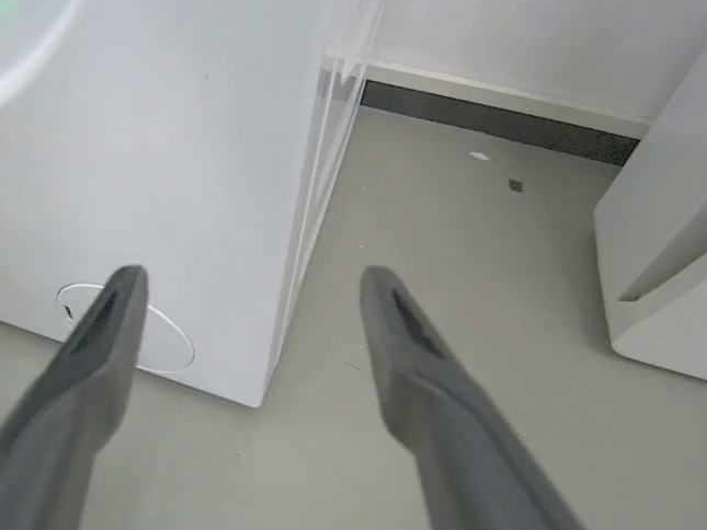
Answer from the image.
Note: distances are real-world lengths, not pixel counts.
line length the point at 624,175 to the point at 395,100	0.314 m.
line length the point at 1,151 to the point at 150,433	0.264 m.
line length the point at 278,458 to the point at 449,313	0.238 m.
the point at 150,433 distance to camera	0.431 m.
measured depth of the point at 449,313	0.585 m.
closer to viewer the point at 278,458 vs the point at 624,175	The point at 278,458.
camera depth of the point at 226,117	0.226 m.
